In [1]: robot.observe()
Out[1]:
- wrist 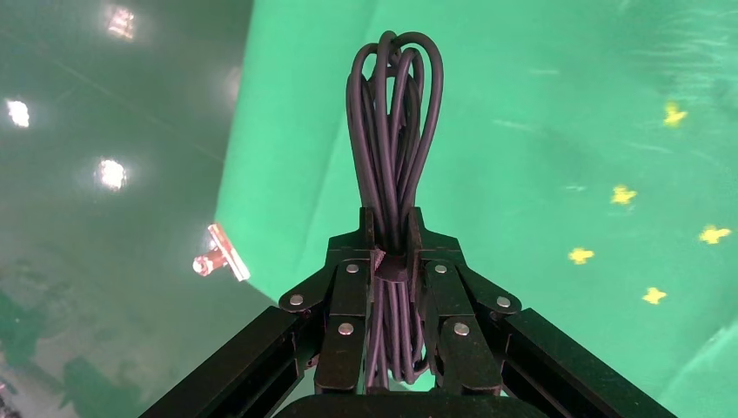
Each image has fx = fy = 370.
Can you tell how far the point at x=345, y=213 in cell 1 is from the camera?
32.8 cm
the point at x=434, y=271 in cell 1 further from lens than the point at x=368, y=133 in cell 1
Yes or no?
no
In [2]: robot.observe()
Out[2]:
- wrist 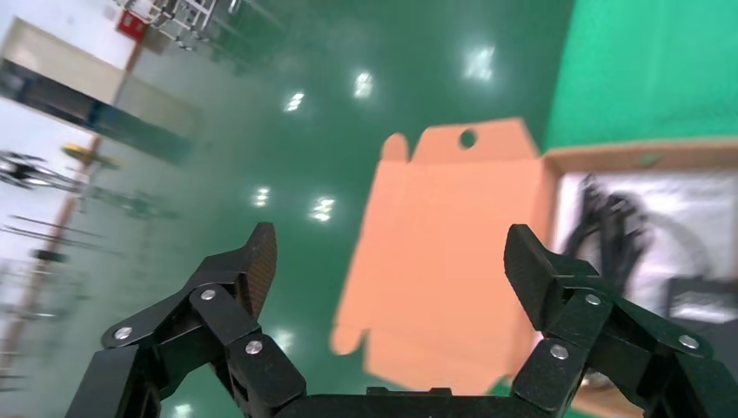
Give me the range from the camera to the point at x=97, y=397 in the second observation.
7.5 cm
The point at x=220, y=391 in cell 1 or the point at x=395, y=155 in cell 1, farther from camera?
the point at x=395, y=155 in cell 1
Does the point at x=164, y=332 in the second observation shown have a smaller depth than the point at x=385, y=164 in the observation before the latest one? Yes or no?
yes
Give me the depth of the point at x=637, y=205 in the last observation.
30.2 cm
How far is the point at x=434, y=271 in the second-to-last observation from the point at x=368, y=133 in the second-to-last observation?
6.4 cm
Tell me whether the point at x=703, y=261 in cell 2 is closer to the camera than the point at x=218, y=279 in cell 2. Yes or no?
no
